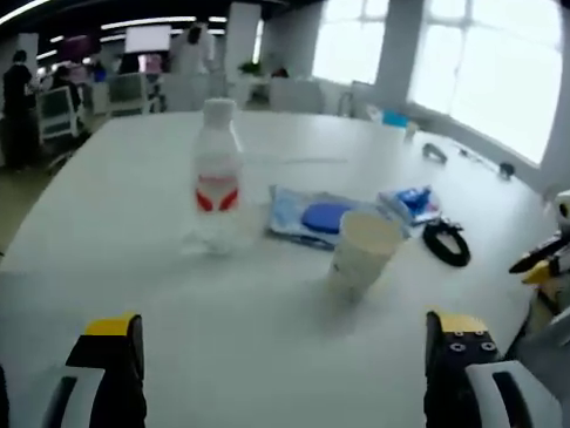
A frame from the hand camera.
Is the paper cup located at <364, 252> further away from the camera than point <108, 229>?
nope

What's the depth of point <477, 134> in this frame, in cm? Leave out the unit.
177.4

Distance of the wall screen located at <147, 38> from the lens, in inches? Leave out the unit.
85.3

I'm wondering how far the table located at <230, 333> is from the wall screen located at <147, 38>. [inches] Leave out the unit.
135.6

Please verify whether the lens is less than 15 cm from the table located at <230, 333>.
nope

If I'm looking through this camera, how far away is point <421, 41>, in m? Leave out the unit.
2.020

